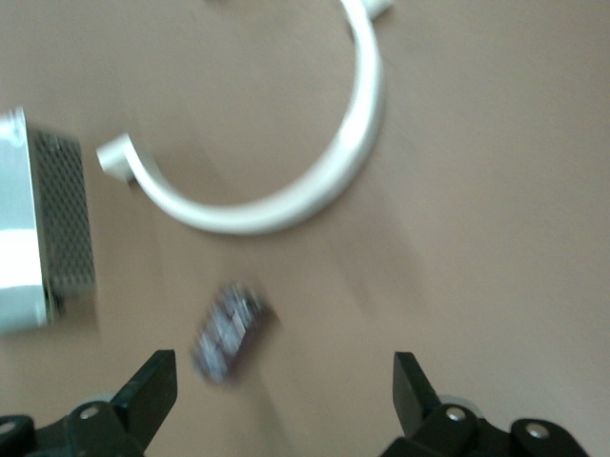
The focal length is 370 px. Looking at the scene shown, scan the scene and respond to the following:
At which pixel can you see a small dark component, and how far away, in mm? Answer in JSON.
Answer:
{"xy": [229, 328], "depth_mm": 204}

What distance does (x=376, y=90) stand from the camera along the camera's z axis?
0.197 metres

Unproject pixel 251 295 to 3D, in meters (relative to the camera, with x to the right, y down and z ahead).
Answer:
(-0.034, 0.037, 0.219)

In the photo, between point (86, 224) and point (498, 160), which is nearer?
point (498, 160)

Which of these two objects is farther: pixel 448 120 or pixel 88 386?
pixel 88 386

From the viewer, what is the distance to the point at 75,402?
0.251 metres

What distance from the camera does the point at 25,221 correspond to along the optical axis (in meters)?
0.223

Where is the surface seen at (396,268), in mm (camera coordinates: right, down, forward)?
(48, 20, 202)

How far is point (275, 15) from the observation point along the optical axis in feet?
0.750

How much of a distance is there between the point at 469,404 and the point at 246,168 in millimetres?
181

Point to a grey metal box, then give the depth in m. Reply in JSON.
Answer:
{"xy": [38, 238], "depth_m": 0.221}

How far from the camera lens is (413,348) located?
0.647ft

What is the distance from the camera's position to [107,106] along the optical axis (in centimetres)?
25.8

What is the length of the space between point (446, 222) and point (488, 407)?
0.097 meters

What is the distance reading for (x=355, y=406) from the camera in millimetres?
203

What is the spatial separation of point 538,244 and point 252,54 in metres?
0.197

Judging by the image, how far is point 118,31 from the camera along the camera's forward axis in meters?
0.259

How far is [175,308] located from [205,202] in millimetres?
71

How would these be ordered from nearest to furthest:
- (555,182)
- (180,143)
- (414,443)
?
(414,443) → (555,182) → (180,143)
